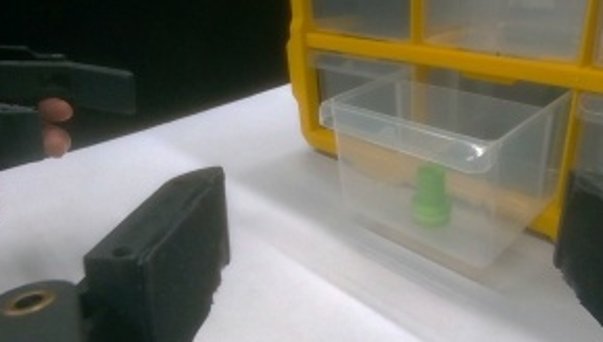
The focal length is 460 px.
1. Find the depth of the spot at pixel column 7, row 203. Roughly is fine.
It's 17in away.
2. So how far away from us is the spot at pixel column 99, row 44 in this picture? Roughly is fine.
Approximately 21in.
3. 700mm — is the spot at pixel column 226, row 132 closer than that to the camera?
yes
